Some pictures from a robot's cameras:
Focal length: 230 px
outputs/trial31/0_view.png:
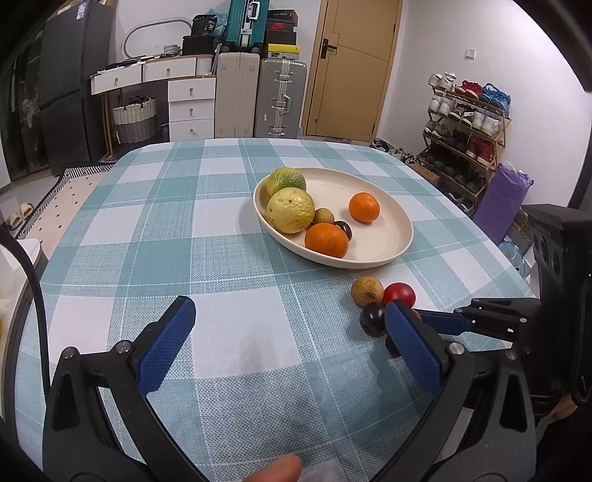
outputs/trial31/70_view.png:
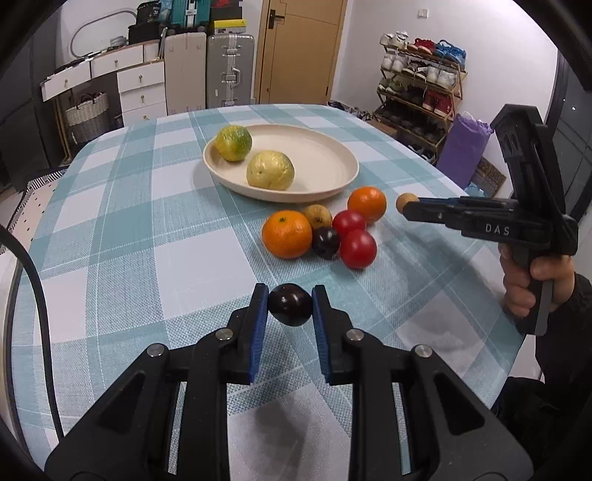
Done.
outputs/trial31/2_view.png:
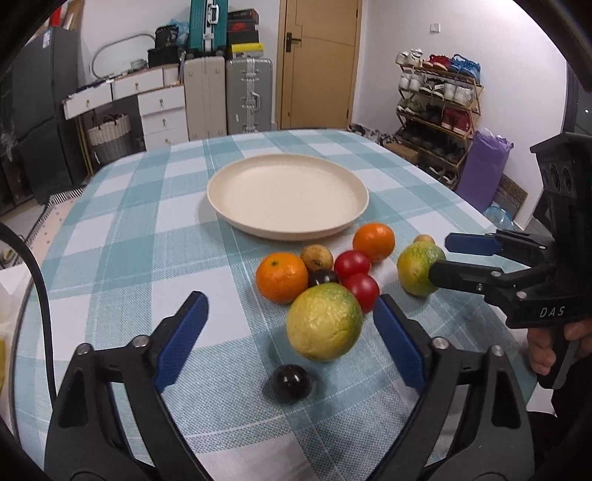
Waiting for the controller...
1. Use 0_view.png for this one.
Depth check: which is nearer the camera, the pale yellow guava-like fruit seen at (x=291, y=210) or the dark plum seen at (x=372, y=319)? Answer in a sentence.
From the camera's viewpoint, the closer of the pale yellow guava-like fruit seen at (x=291, y=210) and the dark plum seen at (x=372, y=319) is the dark plum.
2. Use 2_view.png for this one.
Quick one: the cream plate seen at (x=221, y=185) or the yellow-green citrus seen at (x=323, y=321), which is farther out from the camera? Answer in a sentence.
As for the yellow-green citrus seen at (x=323, y=321) and the cream plate seen at (x=221, y=185), the farther away is the cream plate.
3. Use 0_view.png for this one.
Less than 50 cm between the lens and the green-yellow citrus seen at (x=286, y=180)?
Yes.
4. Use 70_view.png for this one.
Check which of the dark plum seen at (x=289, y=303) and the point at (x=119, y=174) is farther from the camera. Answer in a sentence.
Of the dark plum seen at (x=289, y=303) and the point at (x=119, y=174), the camera is farther from the point at (x=119, y=174).
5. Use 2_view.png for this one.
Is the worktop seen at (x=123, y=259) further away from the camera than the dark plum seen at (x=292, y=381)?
Yes.
